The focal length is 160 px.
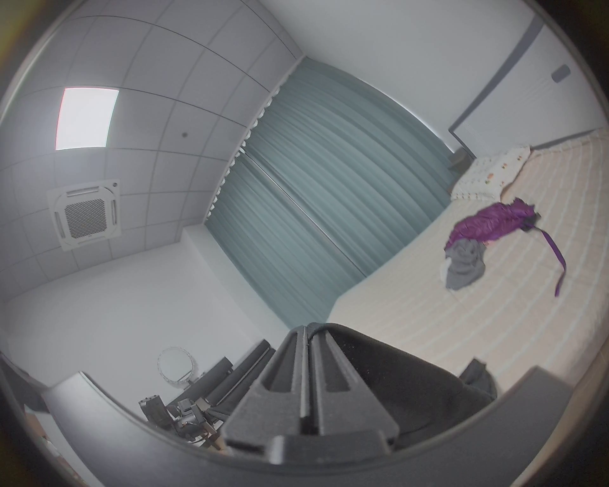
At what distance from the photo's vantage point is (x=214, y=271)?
8.167ft

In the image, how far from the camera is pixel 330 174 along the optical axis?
179.9 centimetres

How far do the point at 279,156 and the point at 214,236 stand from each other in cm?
195.4

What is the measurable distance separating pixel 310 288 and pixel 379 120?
224.3 centimetres

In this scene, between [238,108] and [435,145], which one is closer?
[435,145]

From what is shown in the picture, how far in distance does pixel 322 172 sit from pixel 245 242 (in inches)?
63.11

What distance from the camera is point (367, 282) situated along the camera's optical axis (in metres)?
1.439

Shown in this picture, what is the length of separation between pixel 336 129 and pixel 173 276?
321.8 cm

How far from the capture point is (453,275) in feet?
1.655

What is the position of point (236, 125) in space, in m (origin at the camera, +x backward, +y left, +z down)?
(-1.866, 0.935, -1.641)

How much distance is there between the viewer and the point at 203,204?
261.6 cm

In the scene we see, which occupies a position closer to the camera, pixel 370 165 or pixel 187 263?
pixel 370 165

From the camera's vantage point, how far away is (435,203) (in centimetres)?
140.6

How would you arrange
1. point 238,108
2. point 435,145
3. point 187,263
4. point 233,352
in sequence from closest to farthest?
point 435,145
point 238,108
point 233,352
point 187,263

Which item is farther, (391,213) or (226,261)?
(226,261)

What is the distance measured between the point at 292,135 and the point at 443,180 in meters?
1.835

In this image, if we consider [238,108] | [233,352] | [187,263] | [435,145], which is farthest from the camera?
[187,263]

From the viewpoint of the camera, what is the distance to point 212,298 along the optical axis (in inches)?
98.10

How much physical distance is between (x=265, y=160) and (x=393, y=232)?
1873 mm

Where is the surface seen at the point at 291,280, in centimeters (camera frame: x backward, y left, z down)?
(-236.7, 19.1, 53.8)

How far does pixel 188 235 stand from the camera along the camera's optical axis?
8.419ft

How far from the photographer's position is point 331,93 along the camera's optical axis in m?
1.526

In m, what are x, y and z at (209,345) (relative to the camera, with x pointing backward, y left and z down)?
(-1.971, 1.399, 1.485)
